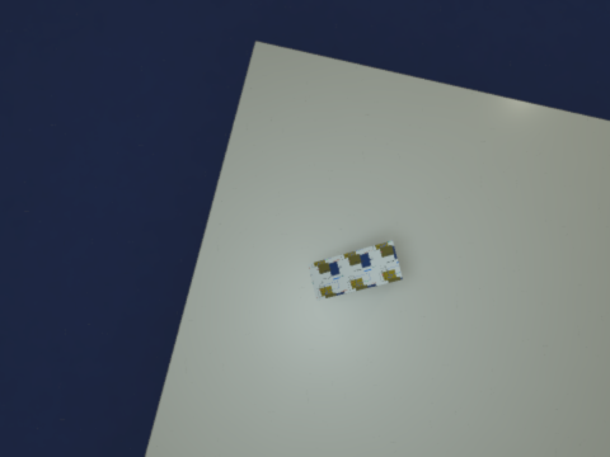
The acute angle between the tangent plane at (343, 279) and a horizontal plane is 27 degrees.
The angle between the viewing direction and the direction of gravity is 8 degrees.
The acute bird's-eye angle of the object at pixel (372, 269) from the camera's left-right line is 13 degrees.
